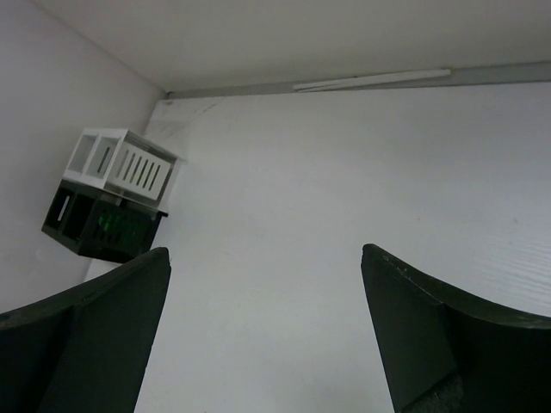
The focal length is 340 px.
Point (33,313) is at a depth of 7.9 cm.
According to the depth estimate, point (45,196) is 67.6 cm from the camera.
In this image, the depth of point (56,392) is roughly 7.3 cm.
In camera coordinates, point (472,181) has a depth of 34.8 cm.
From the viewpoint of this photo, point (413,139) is 40.0 cm away.
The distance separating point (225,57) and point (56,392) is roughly 58.6 cm.
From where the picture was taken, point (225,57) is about 57.6 cm away.
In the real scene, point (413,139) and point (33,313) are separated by 40.2 cm, point to point.
